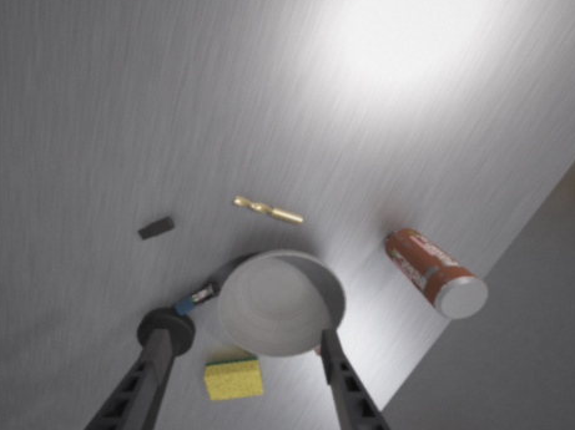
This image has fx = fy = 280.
- If the hand keeps moving straight where it points, how far until the fingertips are level with the can near (x=435, y=274)? Tell me briefly.
- 14.2 centimetres from the fingertips.
- How long is a straight line from the fingertips to the sponge? Tell me briefly.
- Around 37.0 centimetres, I'd say.
- The drill bit — depth? Tell me briefly.
- 37.8 centimetres, roughly.
